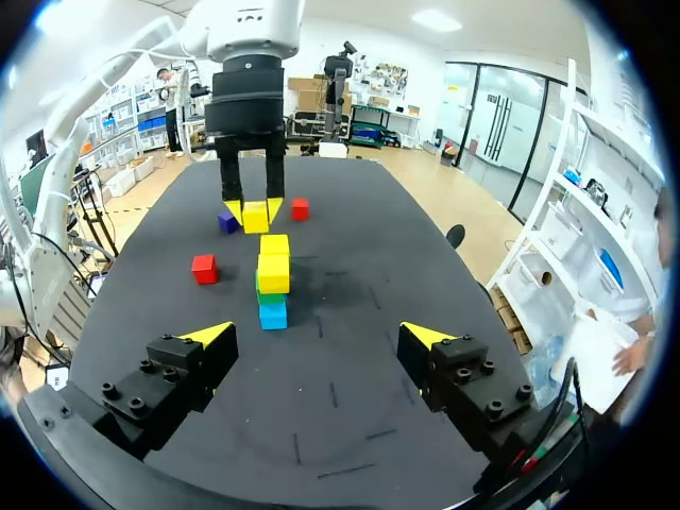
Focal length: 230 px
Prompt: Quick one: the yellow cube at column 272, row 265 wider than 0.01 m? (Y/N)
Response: Y

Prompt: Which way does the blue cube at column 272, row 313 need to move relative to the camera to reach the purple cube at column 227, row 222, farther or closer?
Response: farther

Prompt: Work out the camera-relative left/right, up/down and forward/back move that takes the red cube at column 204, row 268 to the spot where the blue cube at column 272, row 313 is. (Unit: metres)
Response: right by 0.106 / down by 0.046 / back by 0.035

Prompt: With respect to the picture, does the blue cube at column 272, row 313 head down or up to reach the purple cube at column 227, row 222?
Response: up

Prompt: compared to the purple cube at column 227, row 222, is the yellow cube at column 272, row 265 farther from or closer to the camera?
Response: closer

